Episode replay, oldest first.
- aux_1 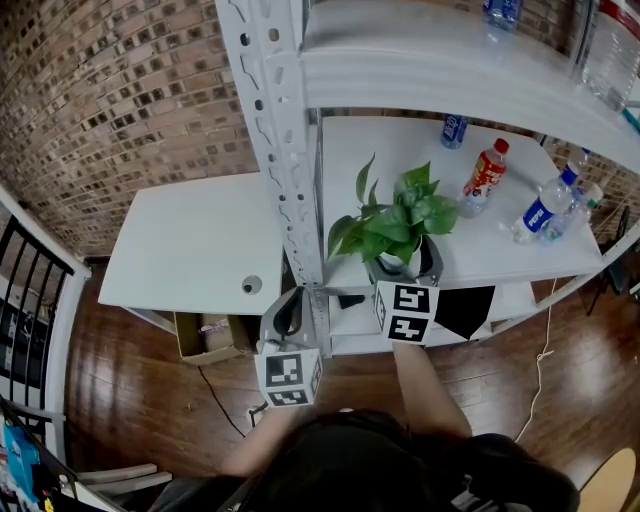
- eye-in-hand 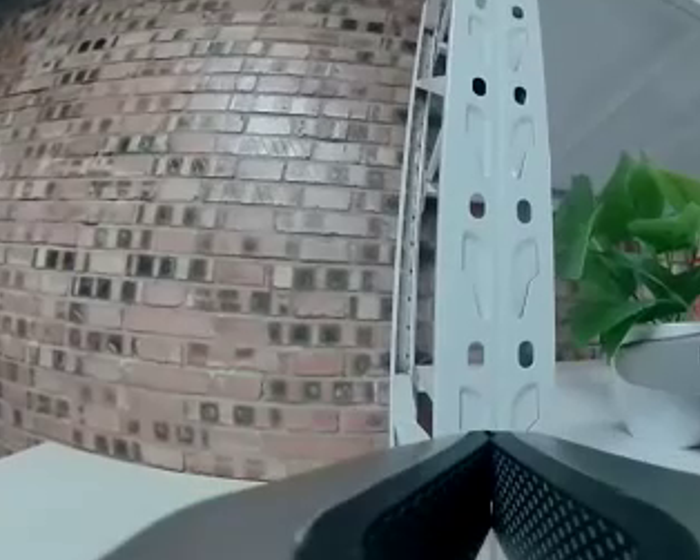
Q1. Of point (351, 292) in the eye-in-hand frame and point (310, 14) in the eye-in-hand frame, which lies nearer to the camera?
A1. Point (351, 292) in the eye-in-hand frame

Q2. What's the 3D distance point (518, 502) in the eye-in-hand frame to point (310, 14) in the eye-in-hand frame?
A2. Roughly 46.1 inches

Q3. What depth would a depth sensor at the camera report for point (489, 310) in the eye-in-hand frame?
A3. Roughly 4.8 inches

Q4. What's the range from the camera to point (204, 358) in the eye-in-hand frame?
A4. Roughly 30.6 inches

